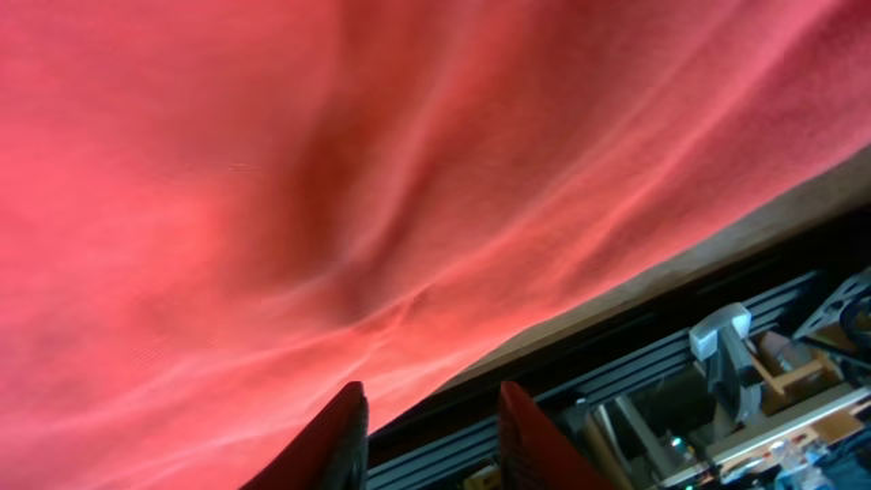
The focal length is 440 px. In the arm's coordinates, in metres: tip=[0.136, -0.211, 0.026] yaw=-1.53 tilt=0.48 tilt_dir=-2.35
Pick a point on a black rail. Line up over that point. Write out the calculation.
Black rail: at (653, 361)
Going straight down, the gripper lands at: (385, 270)
Gap right in the picture ≈ 0.123 m
Gap up in the picture ≈ -0.099 m
Picture right, in the arm's axes = (cos(yaw), sin(yaw)) = (cos(-1.53), sin(-1.53)) = (0.041, -0.999)
Picture up, in the arm's axes = (-sin(yaw), cos(yaw)) = (0.999, 0.041)
Move = gap right · picture right + gap up · picture up = 0.123 · (0.041, -0.999) + (-0.099) · (0.999, 0.041) = (-0.094, -0.127) m
Goal = tip + move = (0.136, -0.211) + (-0.094, -0.127) = (0.042, -0.338) m
Length of the move = √((-0.094)² + (-0.127)²) = 0.158 m
Lined up before moving (within 0.02 m)? 0.158 ≥ 0.02, so no
